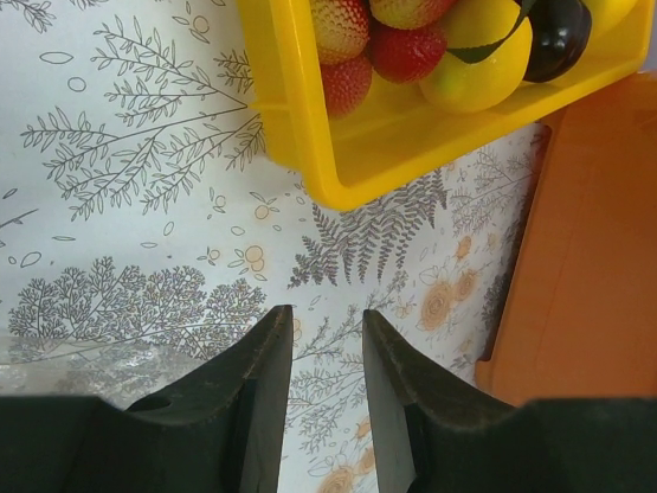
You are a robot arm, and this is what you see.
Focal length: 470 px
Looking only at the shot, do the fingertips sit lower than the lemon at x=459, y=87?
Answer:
Yes
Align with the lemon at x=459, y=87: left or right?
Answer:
Right
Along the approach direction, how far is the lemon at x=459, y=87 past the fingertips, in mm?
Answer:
About 161 millimeters
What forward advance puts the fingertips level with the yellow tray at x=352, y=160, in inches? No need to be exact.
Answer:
About 4 inches
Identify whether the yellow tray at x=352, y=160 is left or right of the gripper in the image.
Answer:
Right
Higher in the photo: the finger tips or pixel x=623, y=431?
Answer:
The finger tips
